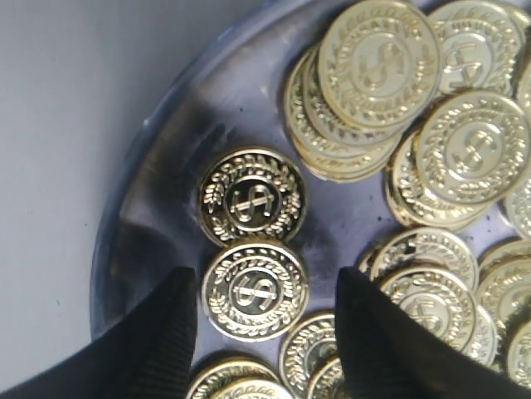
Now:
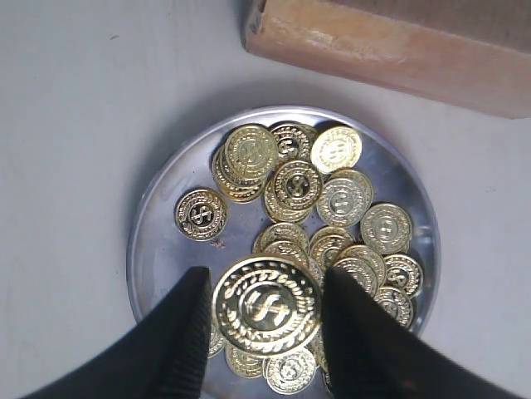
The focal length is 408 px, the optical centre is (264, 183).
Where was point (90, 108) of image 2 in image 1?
out of view
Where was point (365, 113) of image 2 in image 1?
out of view
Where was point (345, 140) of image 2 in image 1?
out of view
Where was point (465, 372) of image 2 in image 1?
on the gripper
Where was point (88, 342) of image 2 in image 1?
out of view
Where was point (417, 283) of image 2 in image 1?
out of view
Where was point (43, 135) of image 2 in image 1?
out of view
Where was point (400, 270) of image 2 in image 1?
out of view
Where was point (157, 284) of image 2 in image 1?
hidden
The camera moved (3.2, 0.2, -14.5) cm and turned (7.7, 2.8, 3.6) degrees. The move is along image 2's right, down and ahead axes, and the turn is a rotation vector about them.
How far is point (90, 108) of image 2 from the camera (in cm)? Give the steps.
In image 1: out of view, so can't triangulate
Depth ≈ 25.8 cm
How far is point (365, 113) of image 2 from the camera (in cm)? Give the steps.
In image 1: out of view, so can't triangulate
Depth ≈ 27.6 cm
